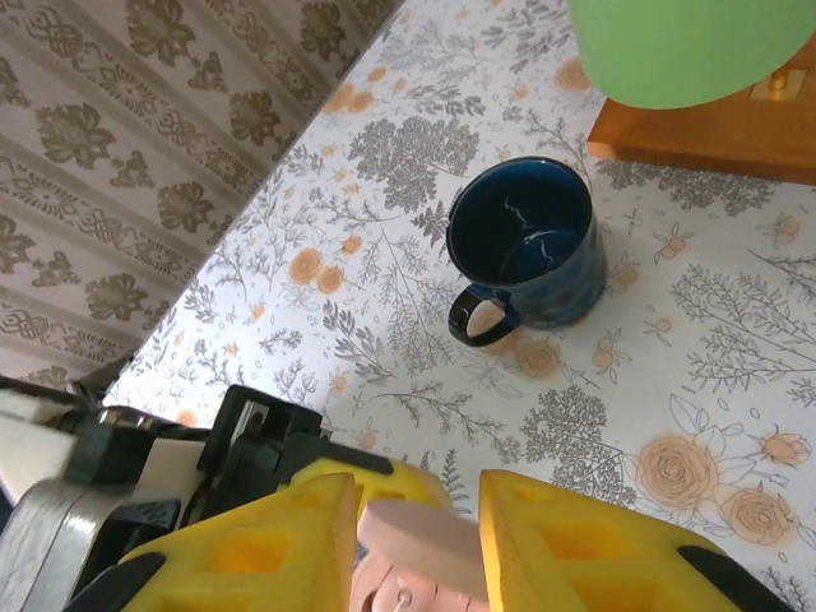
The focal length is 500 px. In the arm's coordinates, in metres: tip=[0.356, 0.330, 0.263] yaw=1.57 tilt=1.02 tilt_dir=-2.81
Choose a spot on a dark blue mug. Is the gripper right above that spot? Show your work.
Dark blue mug: at (525, 241)
Spot straight below the gripper: (612, 545)
Offset right in the image: about -0.019 m
Offset up in the image: about 0.204 m
Image right, in the arm's axes = (cos(yaw), sin(yaw)) = (cos(1.57), sin(1.57)) = (0.001, 1.000)
Image up, in the arm's axes = (-sin(yaw), cos(yaw)) = (-1.000, 0.001)
Move = offset right * image right + offset up * image up = -0.019 * (0.001, 1.000) + 0.204 * (-1.000, 0.001) = (-0.204, -0.019) m
New position = tip + move = (0.356, 0.330) + (-0.204, -0.019) = (0.152, 0.311) m
Distance to move = sqrt((-0.204)^2 + (-0.019)^2) = 0.205 m
Lined up (within 0.02 m)? 0.205 >= 0.02, so no
